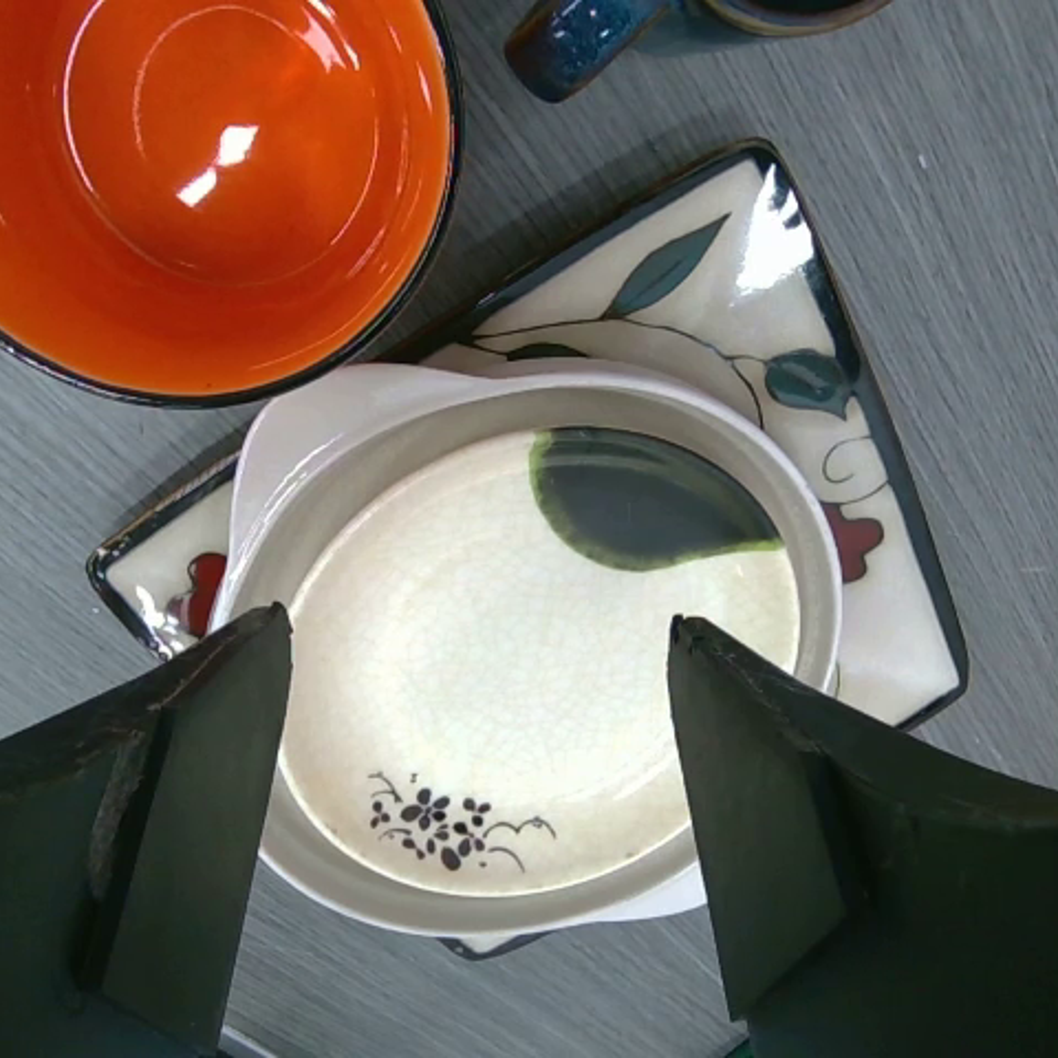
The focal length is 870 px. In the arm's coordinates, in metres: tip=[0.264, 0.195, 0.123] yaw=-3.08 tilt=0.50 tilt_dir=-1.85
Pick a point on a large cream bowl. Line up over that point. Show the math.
Large cream bowl: at (532, 662)
Spot straight below the gripper: (431, 495)
Gap right in the image ≈ 0.029 m
Gap up in the image ≈ -0.058 m
Image right, in the arm's axes = (cos(yaw), sin(yaw)) = (cos(-3.08), sin(-3.08)) = (-0.998, -0.062)
Image up, in the arm's axes = (-sin(yaw), cos(yaw)) = (0.062, -0.998)
Move = gap right × image right + gap up × image up = 0.029 × (-0.998, -0.062) + (-0.058) × (0.062, -0.998) = (-0.033, 0.056) m
Target = tip + move = (0.264, 0.195) + (-0.033, 0.056) = (0.231, 0.251) m
Distance to move = √((-0.033)² + 0.056²) = 0.065 m
Lined up to begin with (within 0.02 m)? 0.065 ≥ 0.02, so no
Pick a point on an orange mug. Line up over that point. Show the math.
Orange mug: at (148, 177)
Spot straight below the gripper: (431, 495)
Gap right in the image ≈ -0.062 m
Gap up in the image ≈ 0.072 m
Image right, in the arm's axes = (cos(yaw), sin(yaw)) = (cos(-3.08), sin(-3.08)) = (-0.998, -0.062)
Image up, in the arm's axes = (-sin(yaw), cos(yaw)) = (0.062, -0.998)
Move = gap right × image right + gap up × image up = -0.062 × (-0.998, -0.062) + 0.072 × (0.062, -0.998) = (0.066, -0.068) m
Target = tip + move = (0.264, 0.195) + (0.066, -0.068) = (0.330, 0.127) m
Distance to move = √(0.066² + (-0.068)²) = 0.095 m
Lined up to begin with (within 0.02 m)? 0.095 ≥ 0.02, so no
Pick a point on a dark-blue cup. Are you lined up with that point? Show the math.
Dark-blue cup: at (600, 34)
Spot straight below the gripper: (431, 495)
Gap right in the image ≈ 0.027 m
Gap up in the image ≈ 0.096 m
Image right, in the arm's axes = (cos(yaw), sin(yaw)) = (cos(-3.08), sin(-3.08)) = (-0.998, -0.062)
Image up, in the arm's axes = (-sin(yaw), cos(yaw)) = (0.062, -0.998)
Move = gap right × image right + gap up × image up = 0.027 × (-0.998, -0.062) + 0.096 × (0.062, -0.998) = (-0.021, -0.097) m
Target = tip + move = (0.264, 0.195) + (-0.021, -0.097) = (0.243, 0.098) m
Distance to move = √((-0.021)² + (-0.097)²) = 0.099 m
Lined up (within 0.02 m)? 0.099 ≥ 0.02, so no
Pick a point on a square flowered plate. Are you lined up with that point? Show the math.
Square flowered plate: at (821, 378)
Spot straight below the gripper: (431, 495)
Gap right in the image ≈ 0.112 m
Gap up in the image ≈ 0.020 m
Image right, in the arm's axes = (cos(yaw), sin(yaw)) = (cos(-3.08), sin(-3.08)) = (-0.998, -0.062)
Image up, in the arm's axes = (-sin(yaw), cos(yaw)) = (0.062, -0.998)
Move = gap right × image right + gap up × image up = 0.112 × (-0.998, -0.062) + 0.020 × (0.062, -0.998) = (-0.111, -0.027) m
Target = tip + move = (0.264, 0.195) + (-0.111, -0.027) = (0.153, 0.168) m
Distance to move = √((-0.111)² + (-0.027)²) = 0.114 m
Lined up (within 0.02 m)? 0.114 ≥ 0.02, so no
